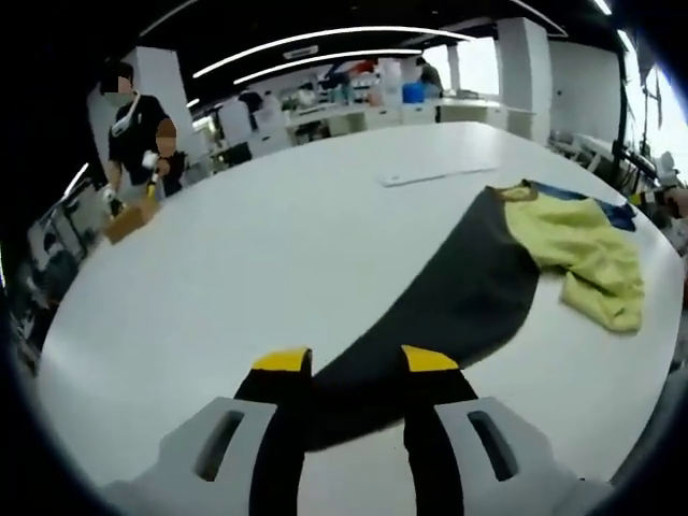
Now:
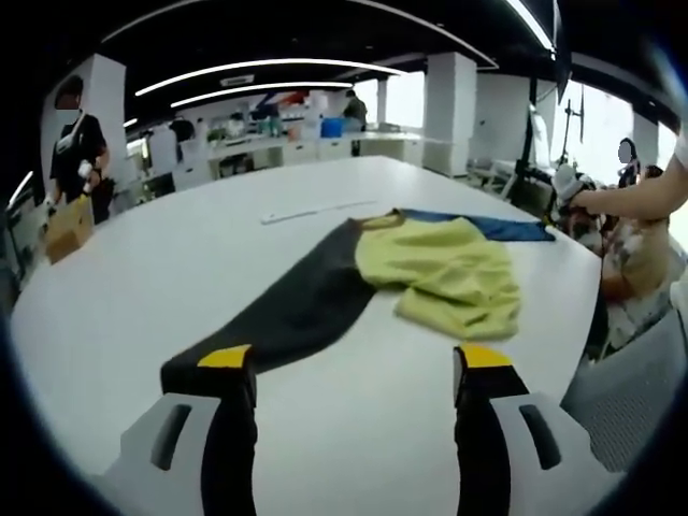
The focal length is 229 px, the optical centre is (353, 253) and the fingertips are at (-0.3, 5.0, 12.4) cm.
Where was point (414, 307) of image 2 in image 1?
[577, 294]
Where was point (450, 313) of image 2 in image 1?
[603, 303]
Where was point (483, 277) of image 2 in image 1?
[618, 267]
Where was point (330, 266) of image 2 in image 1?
[497, 241]
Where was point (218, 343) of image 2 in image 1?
[387, 334]
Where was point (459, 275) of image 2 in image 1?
[604, 263]
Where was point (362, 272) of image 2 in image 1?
[530, 251]
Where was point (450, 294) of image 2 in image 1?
[601, 282]
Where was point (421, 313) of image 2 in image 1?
[583, 301]
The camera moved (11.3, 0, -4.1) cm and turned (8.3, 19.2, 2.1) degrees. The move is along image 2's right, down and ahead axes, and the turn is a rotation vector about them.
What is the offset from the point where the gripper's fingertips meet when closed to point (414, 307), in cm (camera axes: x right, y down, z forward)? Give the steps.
Match in image 1: (577, 294)
Lens distortion: too large to triangulate
Estimated depth ≈ 26.2 cm
Right of the camera ≈ 7.2 cm
Down from the camera ≈ 6.5 cm
Offset = (right, down, depth) − fingertips = (7.2, 6.5, 26.2) − (-0.3, 5.0, 12.4) = (7.5, 1.5, 13.8) cm
Between the fingers? no
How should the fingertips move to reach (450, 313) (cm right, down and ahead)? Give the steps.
Match in image 1: (603, 303)
Lens distortion: too large to triangulate
Estimated depth ≈ 25.1 cm
Right of the camera ≈ 11.7 cm
Down from the camera ≈ 7.2 cm
Offset = (right, down, depth) − fingertips = (11.7, 7.2, 25.1) − (-0.3, 5.0, 12.4) = (12.0, 2.2, 12.7) cm
Between the fingers? no
